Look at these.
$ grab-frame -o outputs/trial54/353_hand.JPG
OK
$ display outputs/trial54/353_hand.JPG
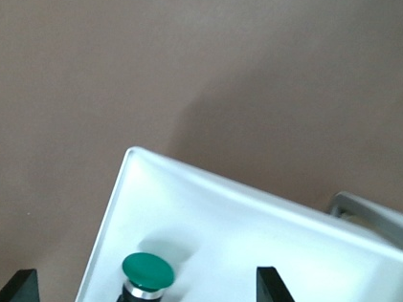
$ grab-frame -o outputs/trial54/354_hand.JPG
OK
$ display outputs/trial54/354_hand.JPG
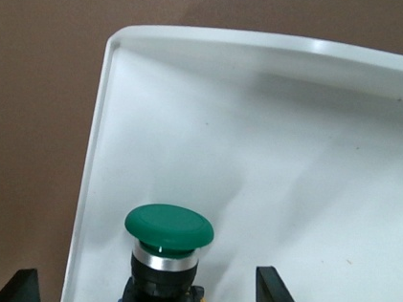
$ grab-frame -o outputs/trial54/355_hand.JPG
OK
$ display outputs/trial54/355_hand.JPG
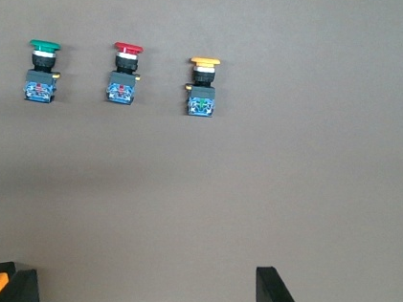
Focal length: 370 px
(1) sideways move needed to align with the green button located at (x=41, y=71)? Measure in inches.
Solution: 6.0 inches left to line up with the green button located at (x=41, y=71).
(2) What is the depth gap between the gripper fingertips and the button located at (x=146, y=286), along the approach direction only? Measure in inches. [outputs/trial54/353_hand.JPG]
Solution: 2.9 inches along the approach axis.
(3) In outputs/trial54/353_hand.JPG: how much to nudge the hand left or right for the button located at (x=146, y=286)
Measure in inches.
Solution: Something like 0.2 inches left.
